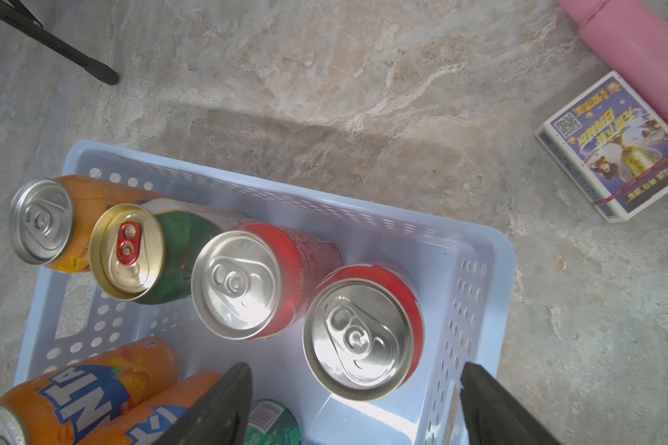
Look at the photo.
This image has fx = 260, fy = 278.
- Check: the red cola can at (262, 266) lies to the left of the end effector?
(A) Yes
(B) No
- A
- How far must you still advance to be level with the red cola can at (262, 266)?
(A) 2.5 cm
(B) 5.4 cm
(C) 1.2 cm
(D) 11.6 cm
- B
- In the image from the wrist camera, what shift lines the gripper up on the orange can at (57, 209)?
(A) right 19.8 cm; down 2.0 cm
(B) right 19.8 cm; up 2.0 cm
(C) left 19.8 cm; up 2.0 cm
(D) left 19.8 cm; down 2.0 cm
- C
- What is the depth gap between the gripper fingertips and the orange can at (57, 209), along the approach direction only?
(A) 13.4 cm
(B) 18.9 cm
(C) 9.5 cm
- C
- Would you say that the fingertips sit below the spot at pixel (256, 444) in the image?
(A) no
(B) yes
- A
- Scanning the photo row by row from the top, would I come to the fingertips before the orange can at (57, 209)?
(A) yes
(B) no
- B
